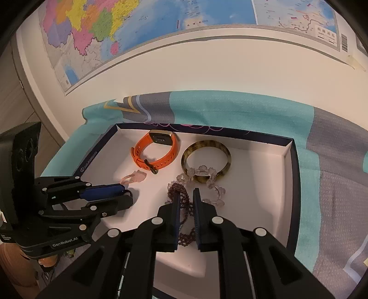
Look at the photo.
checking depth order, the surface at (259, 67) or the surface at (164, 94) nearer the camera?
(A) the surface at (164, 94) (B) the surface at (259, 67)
B
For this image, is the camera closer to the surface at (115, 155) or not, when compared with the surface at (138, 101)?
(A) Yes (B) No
A
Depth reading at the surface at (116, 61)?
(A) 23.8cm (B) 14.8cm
A
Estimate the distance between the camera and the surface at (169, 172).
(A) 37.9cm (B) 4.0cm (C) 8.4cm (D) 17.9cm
D
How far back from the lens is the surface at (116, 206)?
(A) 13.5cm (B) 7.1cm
A
